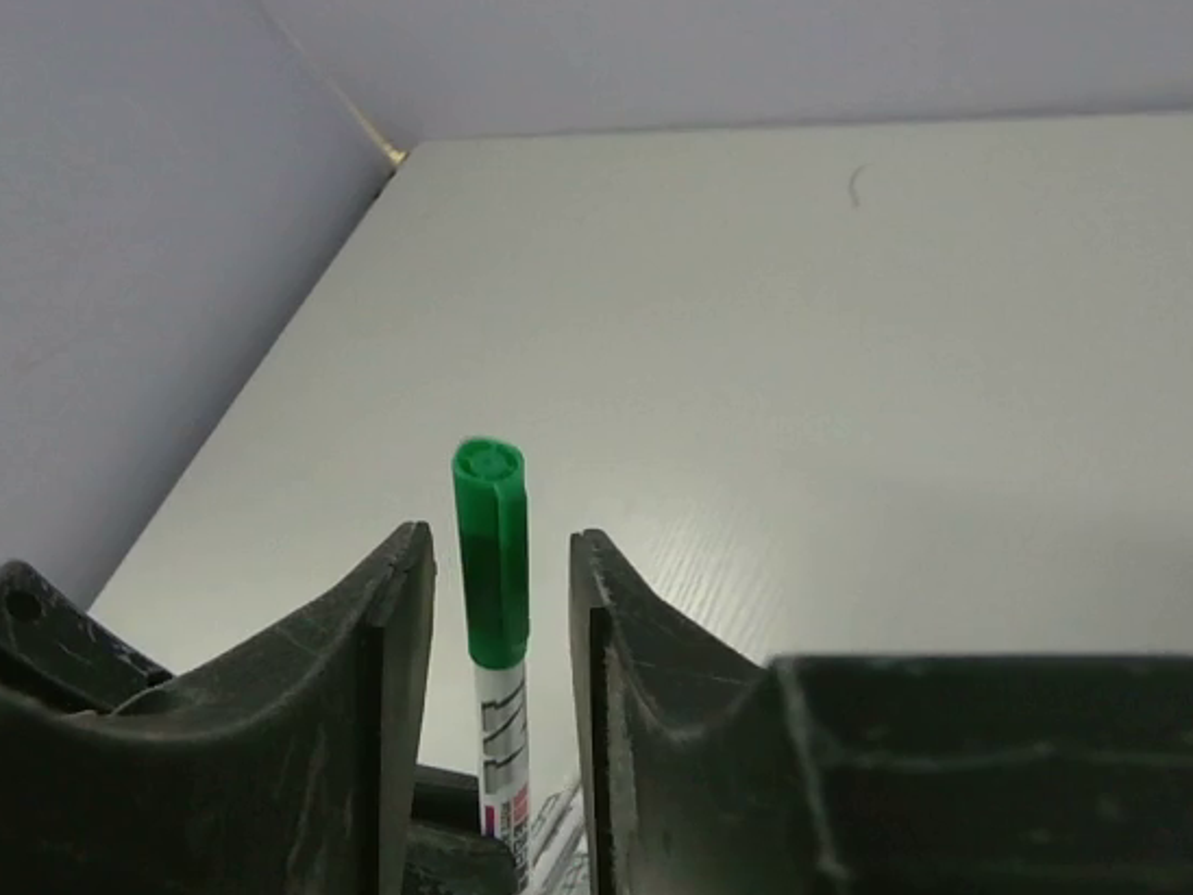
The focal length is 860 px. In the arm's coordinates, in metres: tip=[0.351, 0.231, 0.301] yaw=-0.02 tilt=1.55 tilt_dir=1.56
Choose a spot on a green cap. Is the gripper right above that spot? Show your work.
Green cap: at (488, 467)
Where the gripper would land: (519, 534)
Gap right in the image ~ 0.001 m
Gap up in the image ~ 0.006 m
Image right, in the arm's axes = (cos(yaw), sin(yaw)) = (cos(-0.02), sin(-0.02)) = (1.000, -0.020)
Image up, in the arm's axes = (-sin(yaw), cos(yaw)) = (0.020, 1.000)
Move = gap right * image right + gap up * image up = 0.001 * (1.000, -0.020) + 0.006 * (0.020, 1.000) = (0.001, 0.006) m
Goal = tip + move = (0.351, 0.231) + (0.001, 0.006) = (0.352, 0.237) m
Length of the move = sqrt(0.001**2 + 0.006**2) = 0.006 m
Lined up (within 0.02 m)? 0.006 < 0.02, so yes
